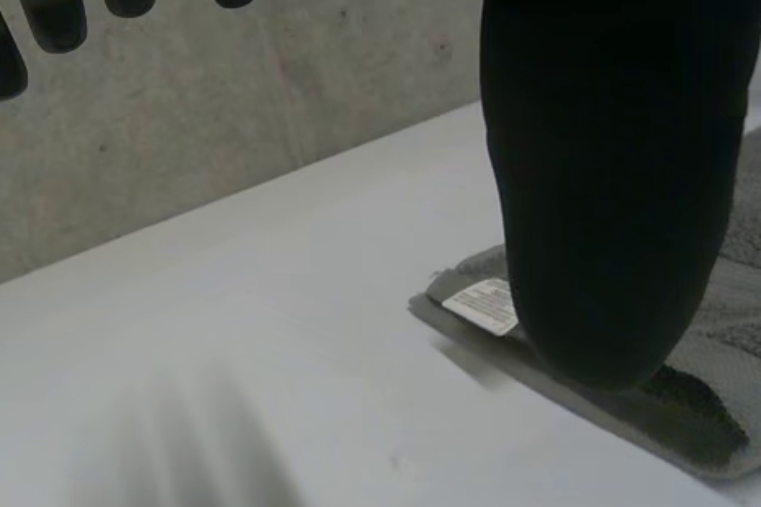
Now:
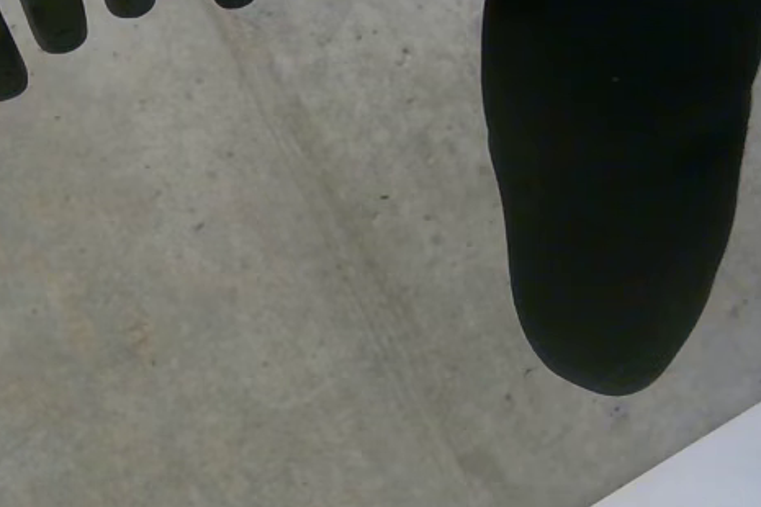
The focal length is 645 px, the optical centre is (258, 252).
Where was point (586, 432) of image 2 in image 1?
[409, 63]
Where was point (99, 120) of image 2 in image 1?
out of view
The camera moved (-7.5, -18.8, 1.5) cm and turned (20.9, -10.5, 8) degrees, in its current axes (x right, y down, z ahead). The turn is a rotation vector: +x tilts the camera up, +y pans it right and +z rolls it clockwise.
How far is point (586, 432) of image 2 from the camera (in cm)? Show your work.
Match in image 1: (409, 63)
Lens distortion: small
With the camera's turn undone = (409, 63) rotated by (-20.9, 10.5, -8) degrees = (519, 272)
Parallax in y = 272 - 432 = -160 px
Pixels from centre = 272 - 252 = 20 px
Depth = (focal length · move down - pixels from centre · move ahead) / parallax = (645 · (-18.8) - 20 · 1.5) / (-160) = (-12126 - 30) / (-160) = -12156 / (-160) = 76.0 cm
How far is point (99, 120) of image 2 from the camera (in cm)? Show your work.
Match in image 1: out of view, so can't triangulate
Depth by eye ≈ 72.7 cm
